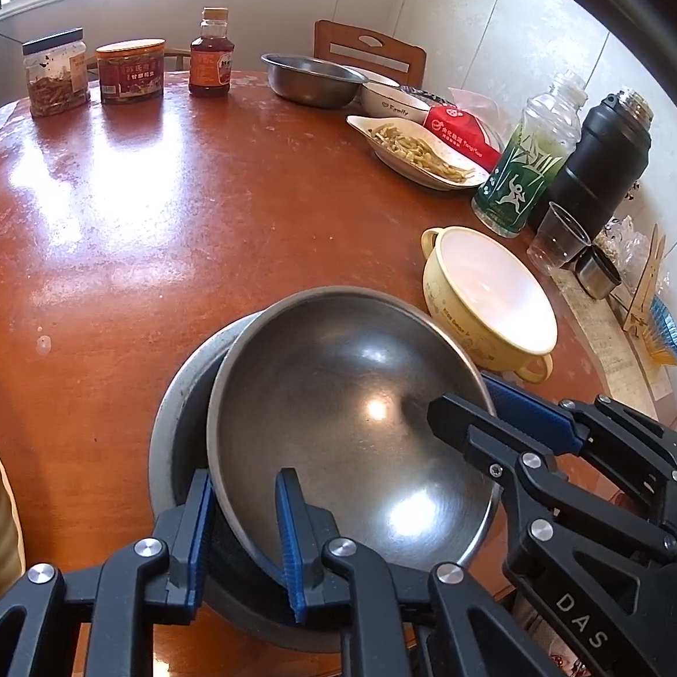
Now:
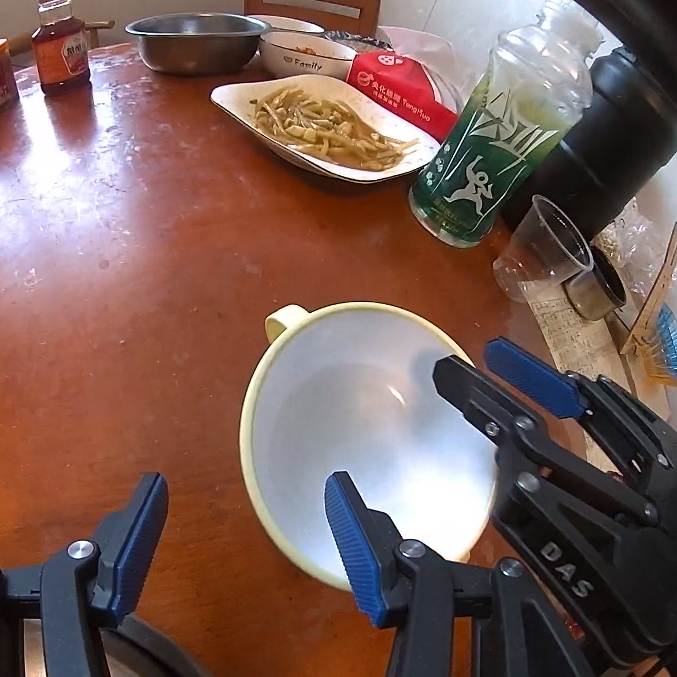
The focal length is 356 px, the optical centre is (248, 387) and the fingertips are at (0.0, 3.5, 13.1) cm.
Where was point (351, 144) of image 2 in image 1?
[434, 166]
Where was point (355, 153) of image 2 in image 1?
[437, 173]
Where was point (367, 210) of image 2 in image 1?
[449, 207]
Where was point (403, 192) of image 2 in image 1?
[467, 201]
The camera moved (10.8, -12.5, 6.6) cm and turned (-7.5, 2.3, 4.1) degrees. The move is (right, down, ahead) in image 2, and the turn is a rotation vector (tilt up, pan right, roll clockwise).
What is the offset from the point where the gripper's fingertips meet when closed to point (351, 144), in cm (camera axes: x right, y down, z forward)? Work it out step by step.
Match in image 1: (434, 166)
Lens distortion: too large to triangulate
Depth ≈ 22.6 cm
Right of the camera ≈ 8.2 cm
Down from the camera ≈ -19.4 cm
From the fingertips = (right, down, depth) − fingertips = (8.2, -19.4, 22.6) − (0.0, 3.5, 13.1) = (8.2, -22.9, 9.5) cm
Between the fingers? no
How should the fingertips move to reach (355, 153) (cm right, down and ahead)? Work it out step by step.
Match in image 1: (437, 173)
Lens distortion: too large to triangulate
Depth ≈ 22.8 cm
Right of the camera ≈ 8.5 cm
Down from the camera ≈ -18.6 cm
From the fingertips = (right, down, depth) − fingertips = (8.5, -18.6, 22.8) − (0.0, 3.5, 13.1) = (8.5, -22.1, 9.7) cm
Between the fingers? no
